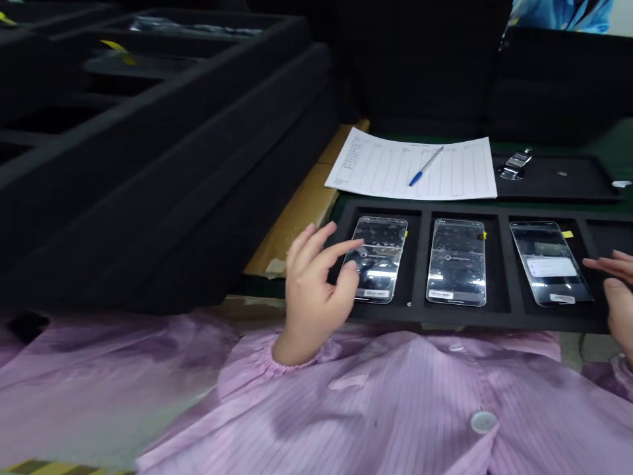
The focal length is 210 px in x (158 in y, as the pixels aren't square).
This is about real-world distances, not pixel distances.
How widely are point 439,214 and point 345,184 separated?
17.9 centimetres

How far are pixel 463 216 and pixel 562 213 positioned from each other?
0.508ft

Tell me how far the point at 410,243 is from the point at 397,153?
279 millimetres

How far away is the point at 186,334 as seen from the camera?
51.4 centimetres

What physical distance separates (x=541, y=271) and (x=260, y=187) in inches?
15.58

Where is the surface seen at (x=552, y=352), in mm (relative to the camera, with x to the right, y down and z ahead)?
(448, 316, 273)

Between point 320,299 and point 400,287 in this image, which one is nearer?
point 320,299

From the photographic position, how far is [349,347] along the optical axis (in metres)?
0.389

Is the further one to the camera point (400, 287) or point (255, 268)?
point (255, 268)

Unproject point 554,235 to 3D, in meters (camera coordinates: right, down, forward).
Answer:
(0.331, -0.004, 0.198)

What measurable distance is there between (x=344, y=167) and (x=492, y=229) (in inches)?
11.73

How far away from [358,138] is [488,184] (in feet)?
0.956

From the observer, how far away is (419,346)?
0.680 feet

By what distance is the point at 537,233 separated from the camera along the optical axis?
0.686ft

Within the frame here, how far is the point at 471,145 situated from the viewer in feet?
1.138

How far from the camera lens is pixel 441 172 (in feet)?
1.135

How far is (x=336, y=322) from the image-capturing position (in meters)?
0.210

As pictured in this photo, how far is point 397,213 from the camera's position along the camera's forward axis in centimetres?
31.2

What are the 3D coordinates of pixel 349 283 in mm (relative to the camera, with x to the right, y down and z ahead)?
(30, 59, 211)

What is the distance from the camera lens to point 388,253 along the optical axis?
0.929 ft
